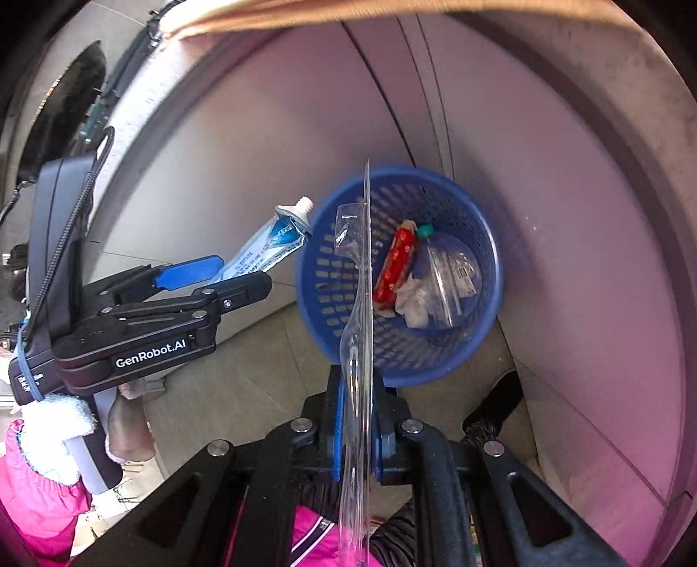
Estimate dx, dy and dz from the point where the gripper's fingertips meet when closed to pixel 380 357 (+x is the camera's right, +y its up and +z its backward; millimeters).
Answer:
(37, -37, -222)

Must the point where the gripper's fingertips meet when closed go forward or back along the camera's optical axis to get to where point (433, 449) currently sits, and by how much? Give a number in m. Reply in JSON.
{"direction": "back", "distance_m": 0.065}

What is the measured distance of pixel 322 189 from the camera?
38.6 centimetres

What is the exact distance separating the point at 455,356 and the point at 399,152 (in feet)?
0.983

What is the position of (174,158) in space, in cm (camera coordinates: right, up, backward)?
(-19.2, 15.5, -21.3)

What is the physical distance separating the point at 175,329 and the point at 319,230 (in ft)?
0.866

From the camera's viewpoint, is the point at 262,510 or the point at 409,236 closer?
the point at 262,510

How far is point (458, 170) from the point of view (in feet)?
1.097

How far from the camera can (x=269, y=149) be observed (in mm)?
270

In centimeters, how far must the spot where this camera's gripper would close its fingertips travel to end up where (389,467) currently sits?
6.5

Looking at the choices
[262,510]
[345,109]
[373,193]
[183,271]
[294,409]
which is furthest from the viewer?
[294,409]

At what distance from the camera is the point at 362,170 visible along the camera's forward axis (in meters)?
0.374

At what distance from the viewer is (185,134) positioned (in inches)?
7.58

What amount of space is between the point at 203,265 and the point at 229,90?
6.56 inches

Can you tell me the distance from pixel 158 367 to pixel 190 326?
23 millimetres

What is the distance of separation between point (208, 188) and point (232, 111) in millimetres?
116

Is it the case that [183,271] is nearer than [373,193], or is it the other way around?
[183,271]

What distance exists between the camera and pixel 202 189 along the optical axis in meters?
0.281

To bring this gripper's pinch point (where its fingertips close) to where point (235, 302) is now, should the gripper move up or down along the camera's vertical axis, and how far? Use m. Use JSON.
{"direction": "up", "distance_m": 0.037}

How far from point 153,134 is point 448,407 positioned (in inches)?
34.02

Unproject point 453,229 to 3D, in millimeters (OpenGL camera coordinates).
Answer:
(165, 119, -405)

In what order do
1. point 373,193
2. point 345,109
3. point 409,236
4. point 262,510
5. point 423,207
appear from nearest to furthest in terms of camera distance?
point 262,510 → point 345,109 → point 373,193 → point 423,207 → point 409,236

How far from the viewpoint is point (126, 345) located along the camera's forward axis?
0.256ft

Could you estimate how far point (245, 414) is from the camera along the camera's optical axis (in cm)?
97.0

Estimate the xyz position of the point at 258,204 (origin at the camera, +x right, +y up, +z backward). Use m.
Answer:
(-0.138, 0.145, -0.361)

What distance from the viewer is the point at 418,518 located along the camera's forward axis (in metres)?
0.046

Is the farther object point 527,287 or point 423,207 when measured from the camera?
point 423,207
